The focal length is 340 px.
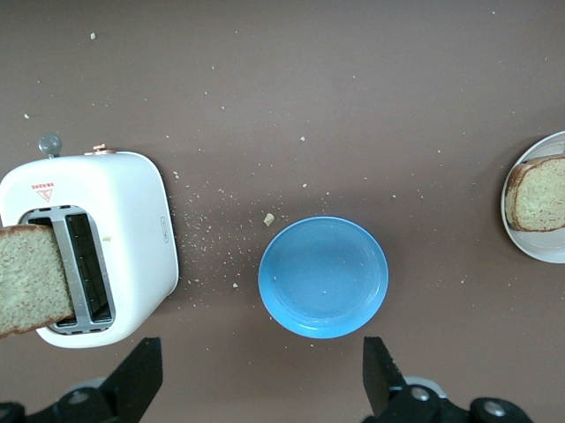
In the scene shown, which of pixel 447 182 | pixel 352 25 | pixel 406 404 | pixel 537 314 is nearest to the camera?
pixel 406 404

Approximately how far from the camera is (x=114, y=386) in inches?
4.47

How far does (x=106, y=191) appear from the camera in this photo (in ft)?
1.206

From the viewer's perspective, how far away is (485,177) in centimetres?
51.3

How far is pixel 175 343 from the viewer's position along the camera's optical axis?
575mm

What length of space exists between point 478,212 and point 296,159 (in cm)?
29.2

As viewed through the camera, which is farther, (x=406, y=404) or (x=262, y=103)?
(x=262, y=103)

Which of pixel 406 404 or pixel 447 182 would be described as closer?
pixel 406 404

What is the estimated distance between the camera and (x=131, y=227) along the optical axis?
1.295 feet

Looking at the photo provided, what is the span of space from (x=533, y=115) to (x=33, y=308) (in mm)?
682

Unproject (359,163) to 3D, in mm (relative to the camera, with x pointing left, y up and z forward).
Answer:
(-111, 78, 512)

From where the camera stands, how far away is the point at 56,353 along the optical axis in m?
0.583

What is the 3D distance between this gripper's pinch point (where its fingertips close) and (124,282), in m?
0.278

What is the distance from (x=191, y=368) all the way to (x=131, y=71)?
1.590 feet

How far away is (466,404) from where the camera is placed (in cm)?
59.0

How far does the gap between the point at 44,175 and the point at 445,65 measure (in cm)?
52.6

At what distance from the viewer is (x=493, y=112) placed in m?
0.494

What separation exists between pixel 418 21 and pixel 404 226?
29.4 cm

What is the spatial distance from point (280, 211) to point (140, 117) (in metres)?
0.249

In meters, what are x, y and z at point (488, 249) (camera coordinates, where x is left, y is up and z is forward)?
(-0.320, -0.054, 0.535)

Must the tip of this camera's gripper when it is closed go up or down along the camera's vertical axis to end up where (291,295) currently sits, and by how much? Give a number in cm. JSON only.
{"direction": "down", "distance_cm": 6.7}

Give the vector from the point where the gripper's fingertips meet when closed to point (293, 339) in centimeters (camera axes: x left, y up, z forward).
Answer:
(-2.4, -14.6, 40.6)

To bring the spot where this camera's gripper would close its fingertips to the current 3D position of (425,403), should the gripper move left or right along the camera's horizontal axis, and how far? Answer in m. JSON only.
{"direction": "right", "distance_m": 0.051}

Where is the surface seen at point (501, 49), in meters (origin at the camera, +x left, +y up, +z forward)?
(-0.305, 0.234, 0.477)

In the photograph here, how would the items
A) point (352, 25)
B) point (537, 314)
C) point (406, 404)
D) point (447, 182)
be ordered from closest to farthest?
point (406, 404)
point (352, 25)
point (447, 182)
point (537, 314)

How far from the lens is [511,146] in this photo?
1.652ft

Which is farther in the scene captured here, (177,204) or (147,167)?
(177,204)
